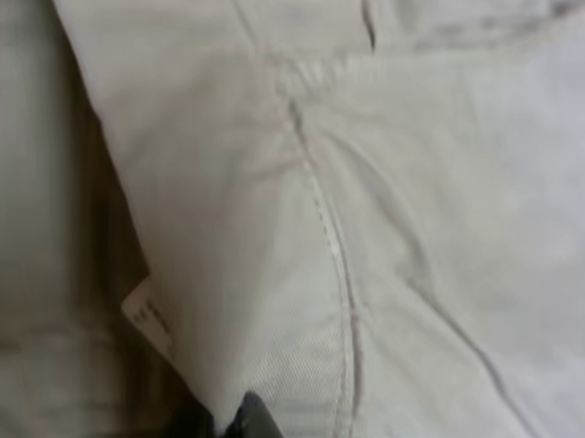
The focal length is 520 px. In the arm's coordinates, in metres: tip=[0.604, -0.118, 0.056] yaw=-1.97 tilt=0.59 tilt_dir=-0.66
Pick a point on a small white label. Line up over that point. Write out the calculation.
Small white label: at (139, 308)
Going straight down, the gripper lands at: (192, 376)
Offset right in the image: about -0.014 m
Offset up in the image: about 0.019 m
Image right, in the arm's axes = (cos(yaw), sin(yaw)) = (cos(-1.97), sin(-1.97)) = (-0.389, -0.921)
Image up, in the arm's axes = (-sin(yaw), cos(yaw)) = (0.921, -0.389)
Move = offset right * image right + offset up * image up = -0.014 * (-0.389, -0.921) + 0.019 * (0.921, -0.389) = (0.023, 0.006) m
New position = tip + move = (0.604, -0.118) + (0.023, 0.006) = (0.627, -0.112) m
Distance to move = sqrt(0.023^2 + 0.006^2) = 0.024 m
Lined up before moving (within 0.02 m)? 0.024 >= 0.02, so no
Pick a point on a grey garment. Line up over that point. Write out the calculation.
Grey garment: at (58, 387)
Going straight down, the gripper lands at: (192, 376)
Offset right in the image: about -0.036 m
Offset up in the image: about -0.003 m
Image right, in the arm's axes = (cos(yaw), sin(yaw)) = (cos(-1.97), sin(-1.97)) = (-0.389, -0.921)
Image up, in the arm's axes = (-sin(yaw), cos(yaw)) = (0.921, -0.389)
Move = offset right * image right + offset up * image up = -0.036 * (-0.389, -0.921) + (-0.003) * (0.921, -0.389) = (0.011, 0.034) m
New position = tip + move = (0.604, -0.118) + (0.011, 0.034) = (0.615, -0.084) m
Distance to move = sqrt(0.011^2 + 0.034^2) = 0.036 m
Lined up before moving (within 0.02 m)? 0.036 >= 0.02, so no
